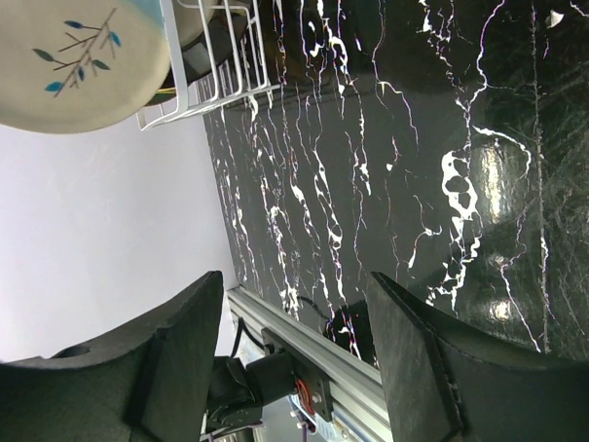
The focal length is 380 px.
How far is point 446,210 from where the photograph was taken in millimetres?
251

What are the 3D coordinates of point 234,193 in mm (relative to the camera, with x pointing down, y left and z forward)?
(-46, 100, 633)

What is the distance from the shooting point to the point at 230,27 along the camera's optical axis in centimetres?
35.8

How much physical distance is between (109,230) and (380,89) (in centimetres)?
60.8

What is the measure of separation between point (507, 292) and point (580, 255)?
50 mm

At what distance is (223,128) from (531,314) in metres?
0.51

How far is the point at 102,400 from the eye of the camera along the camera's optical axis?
5.7cm

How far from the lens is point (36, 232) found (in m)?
0.66

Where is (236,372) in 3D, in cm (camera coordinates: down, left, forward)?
(20.4, 7.9, 50.8)

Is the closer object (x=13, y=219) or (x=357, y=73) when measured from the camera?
(x=357, y=73)

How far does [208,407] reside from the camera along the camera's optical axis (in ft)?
1.51

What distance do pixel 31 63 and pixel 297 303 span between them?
1.232ft

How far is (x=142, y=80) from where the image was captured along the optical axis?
1.097ft

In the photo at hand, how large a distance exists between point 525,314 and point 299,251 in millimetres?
280

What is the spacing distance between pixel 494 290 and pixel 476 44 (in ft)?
0.47

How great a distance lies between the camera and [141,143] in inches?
28.70

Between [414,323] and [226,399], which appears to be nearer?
[414,323]

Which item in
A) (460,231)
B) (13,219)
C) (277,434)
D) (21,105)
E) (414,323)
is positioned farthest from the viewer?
(277,434)

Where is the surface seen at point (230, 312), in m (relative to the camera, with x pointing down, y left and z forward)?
(0.202, 0.143, 0.844)

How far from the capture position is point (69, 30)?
1.017ft

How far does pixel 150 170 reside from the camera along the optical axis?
0.74 meters

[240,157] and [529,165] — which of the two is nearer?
[529,165]

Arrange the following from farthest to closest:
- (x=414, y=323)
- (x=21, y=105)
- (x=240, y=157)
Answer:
(x=240, y=157) → (x=21, y=105) → (x=414, y=323)
